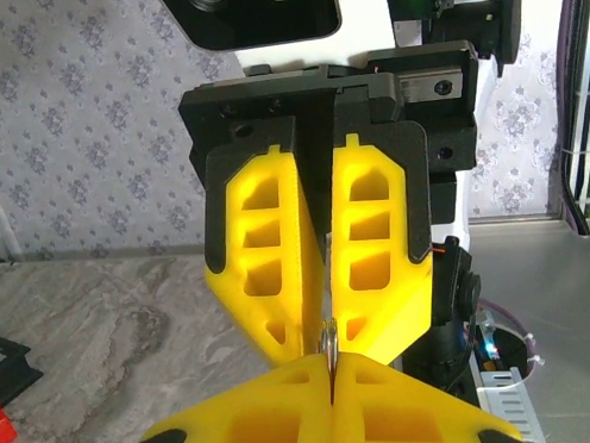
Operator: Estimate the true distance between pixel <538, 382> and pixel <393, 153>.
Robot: 0.436m.
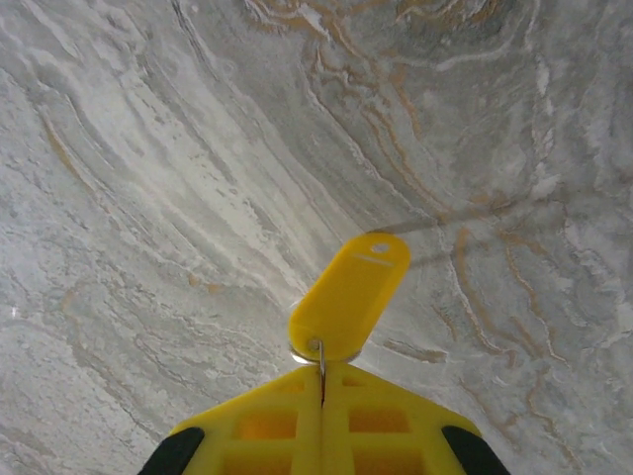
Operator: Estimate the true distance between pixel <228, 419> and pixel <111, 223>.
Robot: 0.089m.
